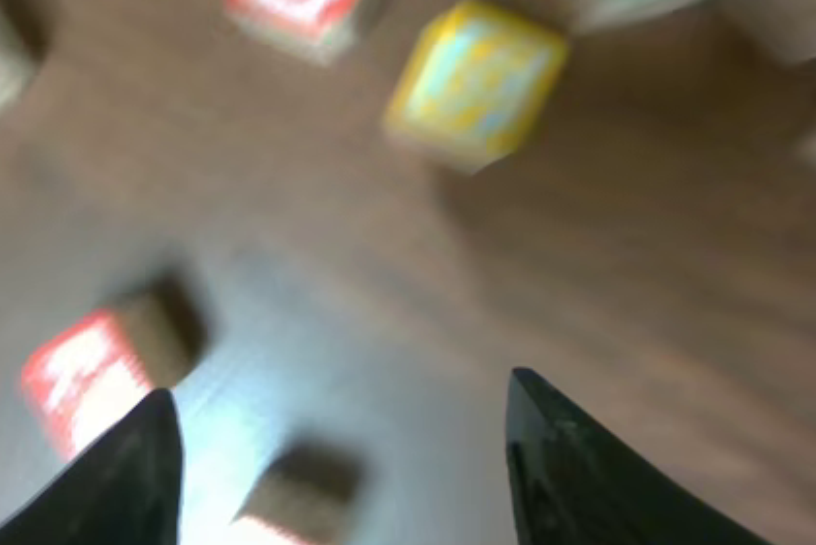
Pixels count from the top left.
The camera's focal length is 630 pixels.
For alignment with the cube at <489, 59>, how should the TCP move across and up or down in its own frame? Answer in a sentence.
The sideways and vertical offset from the gripper's axis to the cube at <489, 59> is 4.0 centimetres to the right and 4.0 centimetres up.
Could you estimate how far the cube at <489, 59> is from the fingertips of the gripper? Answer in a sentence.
The fingertips are 10.0 centimetres from the cube at <489, 59>.
